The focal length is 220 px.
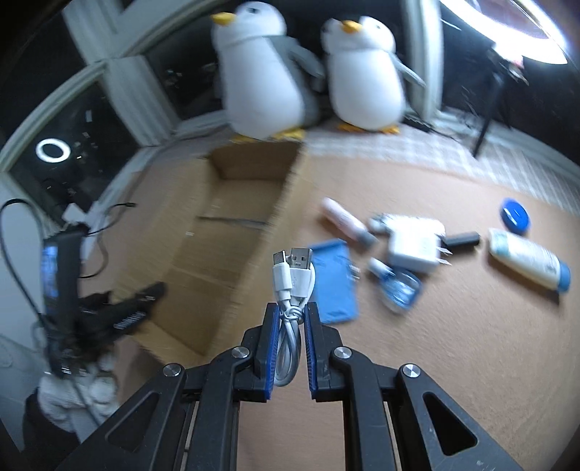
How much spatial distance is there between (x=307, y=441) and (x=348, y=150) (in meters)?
0.369

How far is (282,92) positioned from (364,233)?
0.267 m

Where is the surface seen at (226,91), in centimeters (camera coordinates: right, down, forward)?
(-11.9, -29.3, 32.1)

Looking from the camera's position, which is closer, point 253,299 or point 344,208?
point 253,299

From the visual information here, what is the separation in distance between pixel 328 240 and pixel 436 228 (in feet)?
0.395

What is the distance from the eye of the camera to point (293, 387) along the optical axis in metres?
0.170

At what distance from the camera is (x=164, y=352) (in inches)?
6.25

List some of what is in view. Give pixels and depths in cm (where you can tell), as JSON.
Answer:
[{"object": "pink tube", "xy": [344, 219], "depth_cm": 22.4}, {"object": "coiled white USB cable", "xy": [292, 283]}, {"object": "white charger", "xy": [417, 245], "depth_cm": 18.4}, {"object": "round blue lid", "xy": [514, 215]}, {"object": "blue phone stand", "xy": [334, 281], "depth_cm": 20.7}, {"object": "black stick", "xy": [462, 239], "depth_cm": 18.1}]

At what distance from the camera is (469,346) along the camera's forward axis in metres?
0.142

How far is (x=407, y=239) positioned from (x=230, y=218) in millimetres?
212

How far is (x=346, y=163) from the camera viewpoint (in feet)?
0.968

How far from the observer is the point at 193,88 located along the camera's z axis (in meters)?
0.449

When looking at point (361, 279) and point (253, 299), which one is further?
point (361, 279)

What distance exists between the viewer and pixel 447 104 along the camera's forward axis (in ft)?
0.934

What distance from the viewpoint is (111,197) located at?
18.12 inches

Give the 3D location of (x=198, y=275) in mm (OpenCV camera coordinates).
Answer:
(-110, 29, 249)

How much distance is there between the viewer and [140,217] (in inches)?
14.42

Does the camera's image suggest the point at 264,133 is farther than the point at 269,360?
Yes
